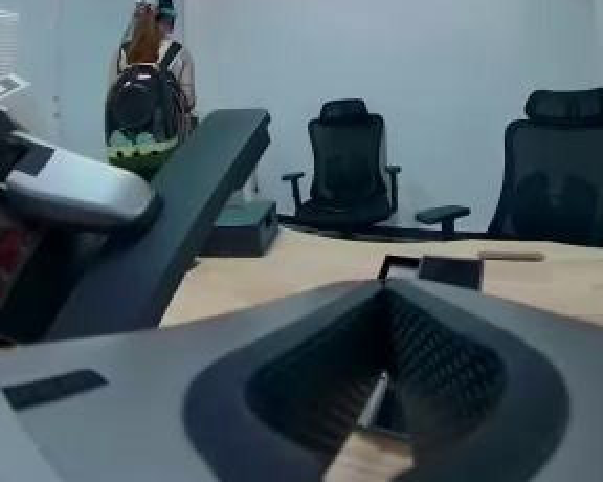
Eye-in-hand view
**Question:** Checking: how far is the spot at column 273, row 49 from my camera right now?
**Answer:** 2.07 m.

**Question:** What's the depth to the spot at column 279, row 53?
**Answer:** 2.06 m.

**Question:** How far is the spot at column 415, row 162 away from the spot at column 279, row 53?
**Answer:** 1.28 m.

